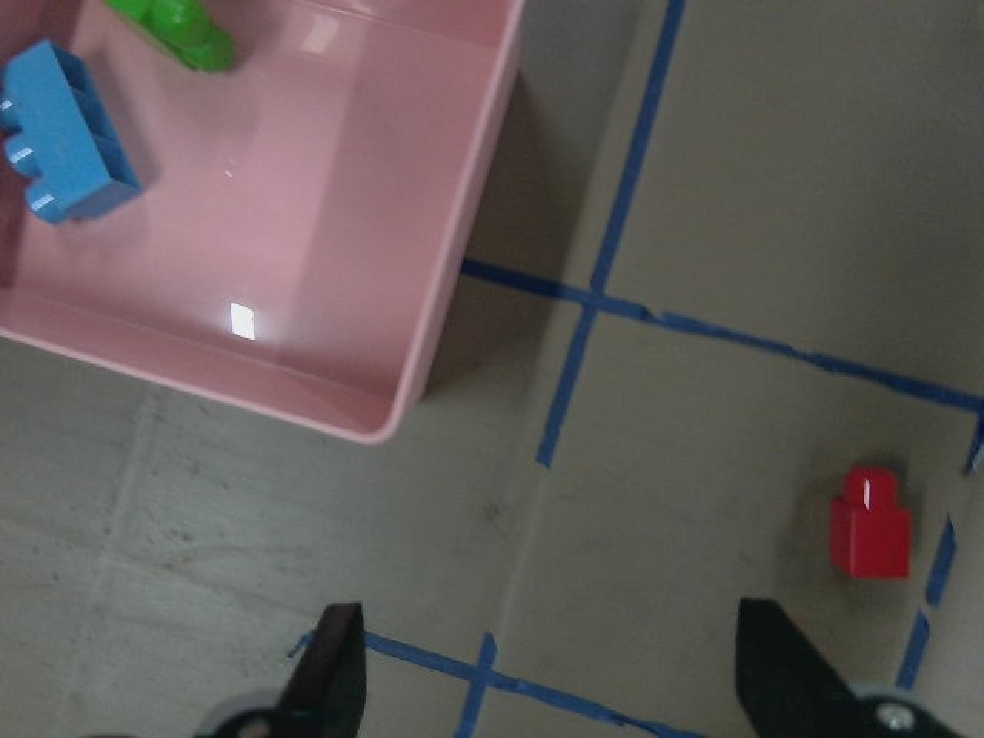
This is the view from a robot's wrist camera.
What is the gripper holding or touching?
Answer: Nothing
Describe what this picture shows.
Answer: A gripper's two dark fingers are above a grey-brown surface marked with blue tape lines, with a small red block on the right and a pink bin holding a blue block and a green object at the upper left.
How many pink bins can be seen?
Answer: One
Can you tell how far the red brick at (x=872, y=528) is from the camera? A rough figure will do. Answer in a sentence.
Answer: The camera is separated from the red brick at (x=872, y=528) by 0.38 metres.
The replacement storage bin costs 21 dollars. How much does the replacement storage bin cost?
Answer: 21 dollars
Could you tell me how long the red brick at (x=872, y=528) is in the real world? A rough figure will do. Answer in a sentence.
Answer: The object referred to as the red brick at (x=872, y=528) is roughly 0.06 metres long.
